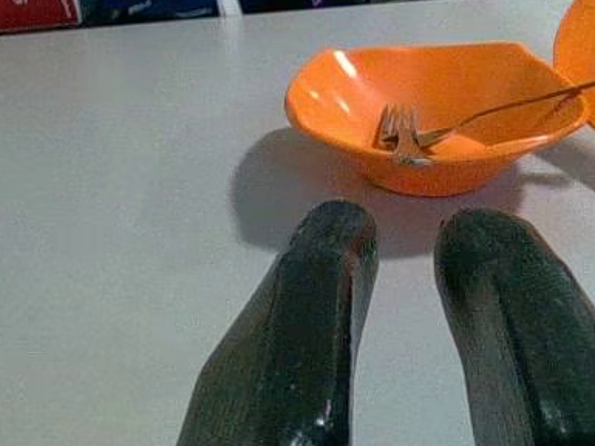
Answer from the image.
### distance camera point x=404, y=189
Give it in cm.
Close to 37.9 centimeters.

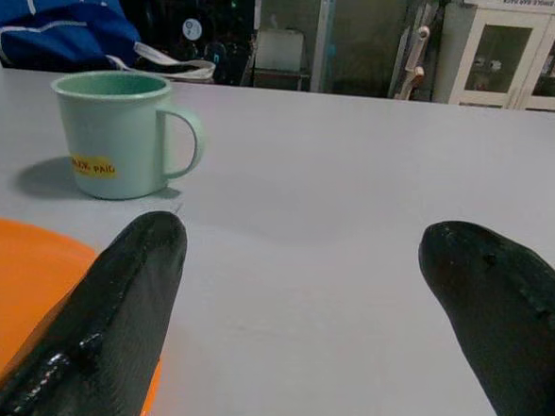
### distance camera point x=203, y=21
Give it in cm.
Close to 90.9 centimeters.

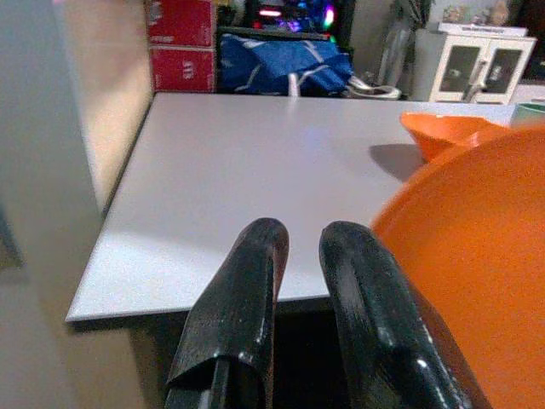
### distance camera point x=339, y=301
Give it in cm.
Close to 7.9 centimeters.

